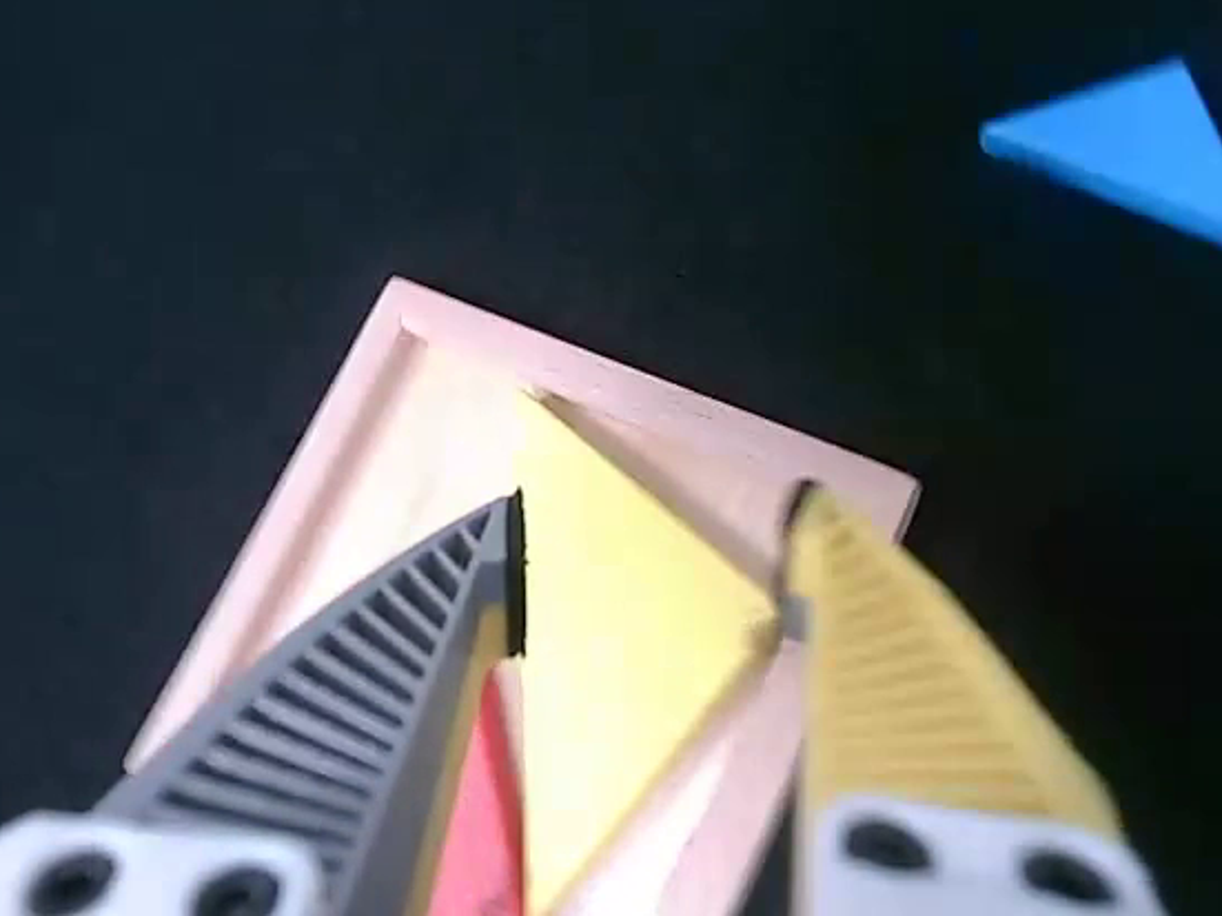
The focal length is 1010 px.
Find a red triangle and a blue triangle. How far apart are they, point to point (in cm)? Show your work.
Red triangle: at (473, 837), depth ≈ 18.1 cm
Blue triangle: at (1121, 151), depth ≈ 18.1 cm
Offset across the image ≈ 16.9 cm
Depth offset = 18.1 - 18.1 = 0.0 cm
Straight-line distance = √(offset across the image² + depth offset²) = √(16.9² + 0.0²) = 16.9 cm
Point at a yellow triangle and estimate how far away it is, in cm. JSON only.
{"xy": [622, 608], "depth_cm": 19.0}
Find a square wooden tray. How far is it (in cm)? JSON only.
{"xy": [333, 484], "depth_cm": 22.3}
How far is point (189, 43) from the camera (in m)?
0.293
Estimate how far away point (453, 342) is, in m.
0.225
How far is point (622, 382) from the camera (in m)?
0.206
